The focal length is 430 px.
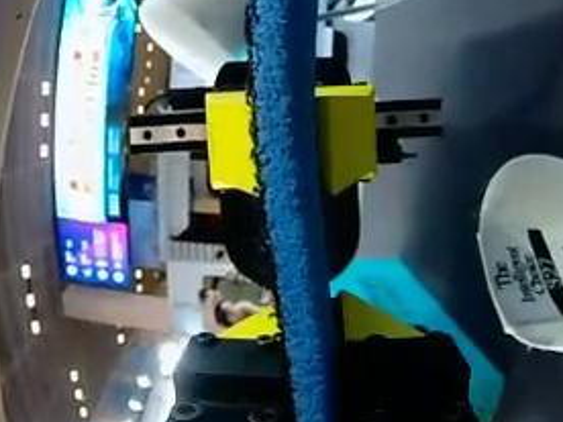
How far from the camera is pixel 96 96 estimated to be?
252.42 inches

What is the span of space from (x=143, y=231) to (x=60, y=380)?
132.94 inches

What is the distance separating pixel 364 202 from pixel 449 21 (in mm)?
518

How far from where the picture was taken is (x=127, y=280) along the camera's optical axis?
7170 mm

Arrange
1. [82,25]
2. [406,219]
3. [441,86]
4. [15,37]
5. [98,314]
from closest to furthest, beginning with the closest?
[441,86] → [406,219] → [15,37] → [82,25] → [98,314]

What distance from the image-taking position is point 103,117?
21.394 feet

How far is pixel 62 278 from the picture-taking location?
7.092 m

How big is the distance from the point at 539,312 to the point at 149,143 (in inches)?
6.34

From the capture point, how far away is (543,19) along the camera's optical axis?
1.009ft

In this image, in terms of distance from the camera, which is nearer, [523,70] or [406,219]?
[523,70]

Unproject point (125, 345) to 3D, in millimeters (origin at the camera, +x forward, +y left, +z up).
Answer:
(7031, 2738, -2448)

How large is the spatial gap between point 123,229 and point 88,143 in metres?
1.532

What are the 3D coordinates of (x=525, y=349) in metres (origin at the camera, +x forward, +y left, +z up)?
(0.343, -0.219, -0.140)

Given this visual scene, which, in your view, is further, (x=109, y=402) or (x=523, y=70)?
(x=109, y=402)

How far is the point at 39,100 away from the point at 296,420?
764.4cm

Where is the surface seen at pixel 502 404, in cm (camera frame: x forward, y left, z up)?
(36.8, -21.4, -20.9)

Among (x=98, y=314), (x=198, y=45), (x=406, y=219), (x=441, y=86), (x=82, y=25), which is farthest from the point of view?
(x=98, y=314)

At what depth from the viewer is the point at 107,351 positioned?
7041 mm

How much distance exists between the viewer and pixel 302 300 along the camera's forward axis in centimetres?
6.4

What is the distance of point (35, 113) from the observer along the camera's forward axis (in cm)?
627.2

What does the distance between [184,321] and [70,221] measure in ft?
8.445

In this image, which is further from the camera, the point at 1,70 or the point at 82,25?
the point at 82,25

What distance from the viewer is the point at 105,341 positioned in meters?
6.990
